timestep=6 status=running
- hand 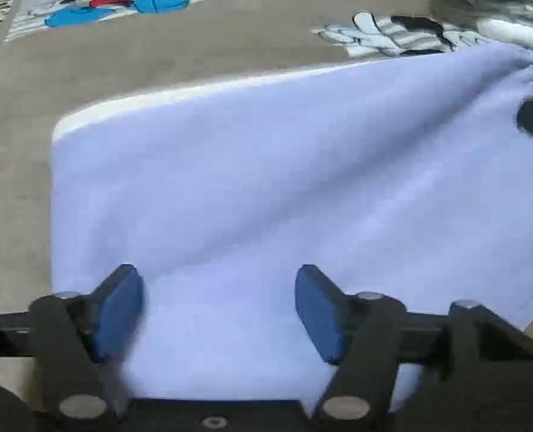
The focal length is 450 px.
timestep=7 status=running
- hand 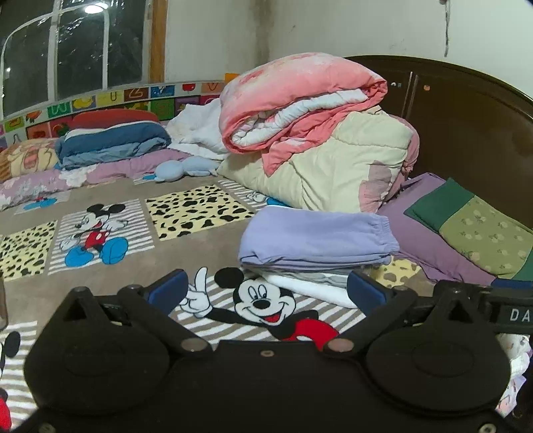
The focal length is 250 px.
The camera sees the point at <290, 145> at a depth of 0.731 m.
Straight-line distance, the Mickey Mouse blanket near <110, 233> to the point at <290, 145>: 0.577 m.
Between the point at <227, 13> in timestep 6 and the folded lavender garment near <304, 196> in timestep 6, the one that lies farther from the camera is the point at <227, 13> in timestep 6.
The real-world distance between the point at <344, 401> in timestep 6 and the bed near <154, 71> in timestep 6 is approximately 0.300 m.
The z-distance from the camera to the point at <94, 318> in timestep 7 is 0.061 m.
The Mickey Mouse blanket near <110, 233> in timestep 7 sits 0.566 m from the camera.
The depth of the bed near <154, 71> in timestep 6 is 0.314 m.
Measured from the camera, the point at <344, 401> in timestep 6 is 0.066 m away.
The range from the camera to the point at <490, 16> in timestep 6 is 0.374 m.
